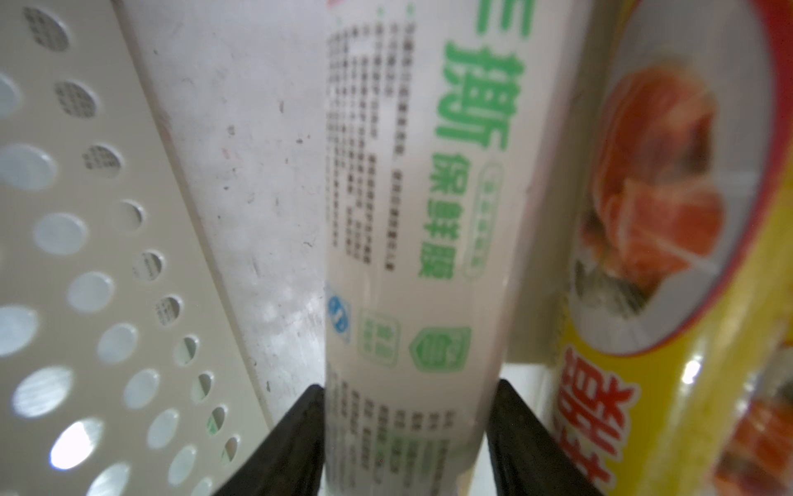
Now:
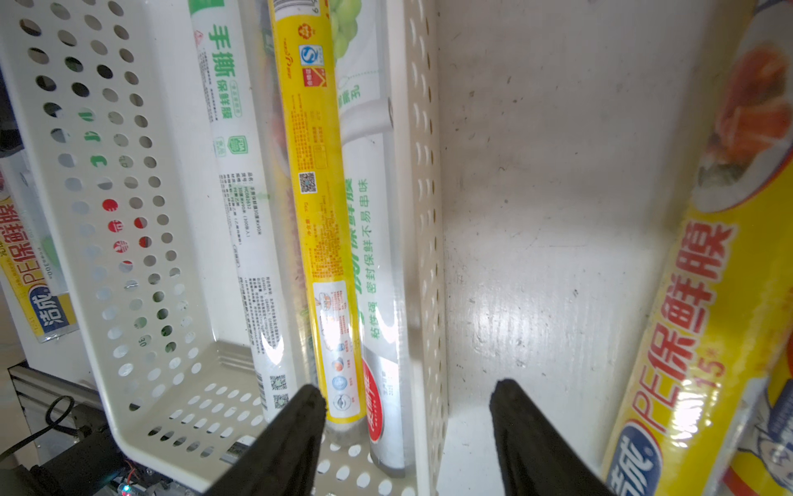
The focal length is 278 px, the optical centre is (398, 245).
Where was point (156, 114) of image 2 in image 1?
out of view
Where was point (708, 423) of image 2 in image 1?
out of view
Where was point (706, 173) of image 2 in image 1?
[587, 278]
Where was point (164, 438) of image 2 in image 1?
out of view
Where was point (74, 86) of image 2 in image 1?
out of view
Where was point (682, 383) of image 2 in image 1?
out of view
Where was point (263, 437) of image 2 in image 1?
on the gripper
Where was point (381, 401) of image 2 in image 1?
out of view
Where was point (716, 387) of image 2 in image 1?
out of view
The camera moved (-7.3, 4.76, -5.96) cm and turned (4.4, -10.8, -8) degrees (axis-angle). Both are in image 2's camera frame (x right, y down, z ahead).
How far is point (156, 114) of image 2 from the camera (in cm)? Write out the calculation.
In image 1: out of view, so can't triangulate
Estimated depth ≈ 22.4 cm
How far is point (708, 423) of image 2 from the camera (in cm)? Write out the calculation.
In image 1: out of view, so can't triangulate
Estimated depth ≈ 12.2 cm
